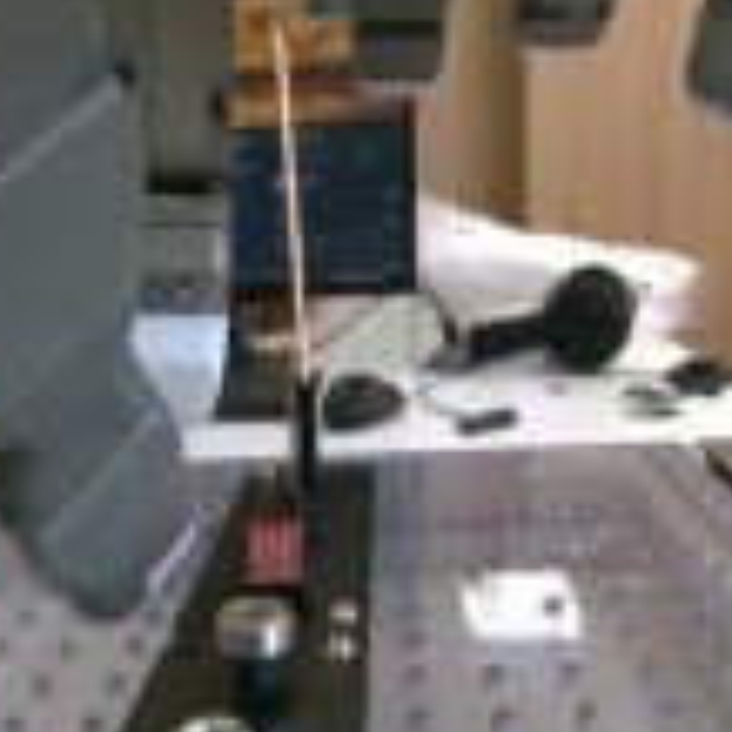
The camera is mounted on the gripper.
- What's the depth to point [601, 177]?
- ~263.3 centimeters
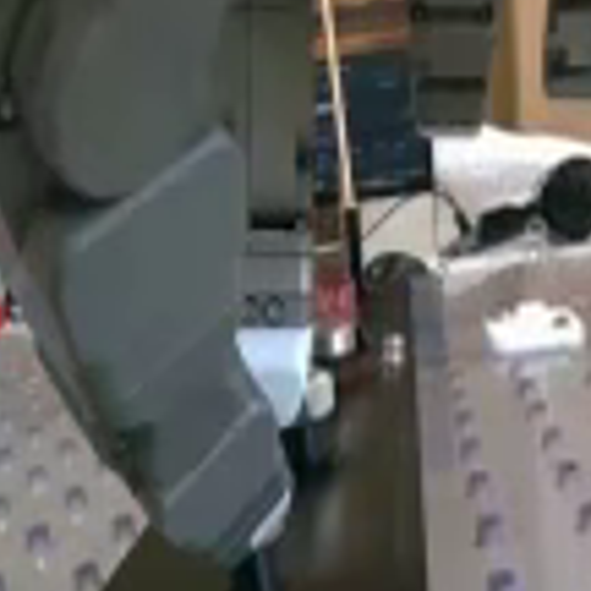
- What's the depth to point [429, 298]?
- ~44.8 centimeters
